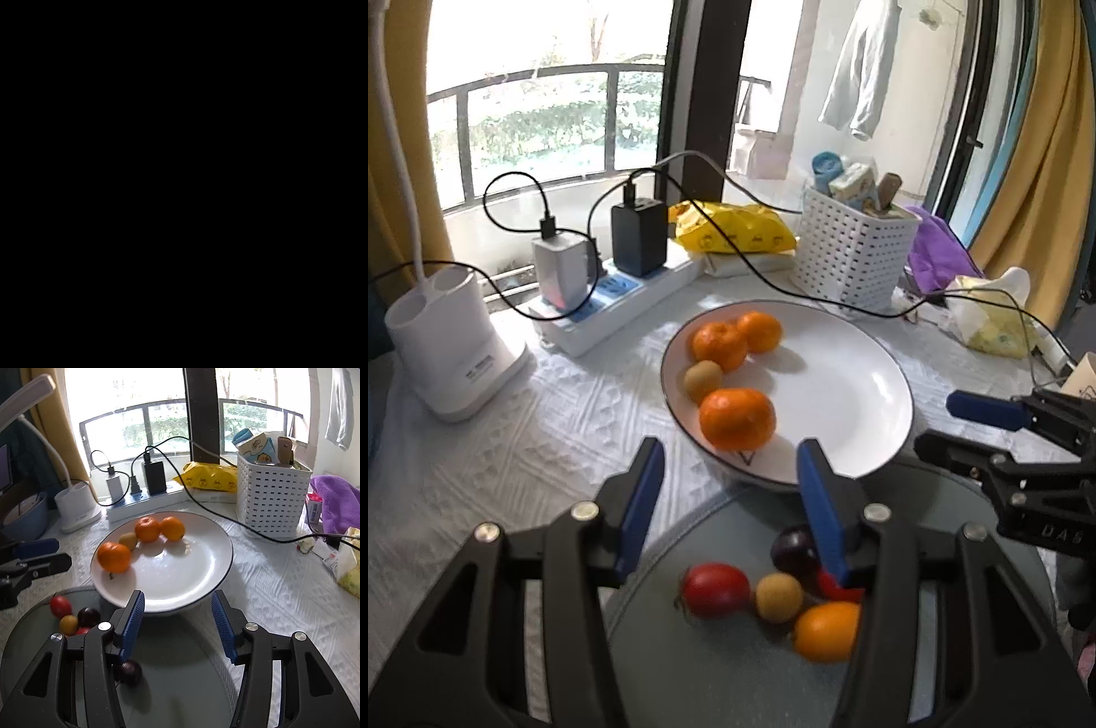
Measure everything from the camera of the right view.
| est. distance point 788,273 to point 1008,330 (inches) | 11.5 |
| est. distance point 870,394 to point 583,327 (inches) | 9.0 |
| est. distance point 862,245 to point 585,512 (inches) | 11.6 |
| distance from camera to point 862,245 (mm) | 281 |
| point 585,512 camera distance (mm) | 74 |
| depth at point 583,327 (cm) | 25.1 |
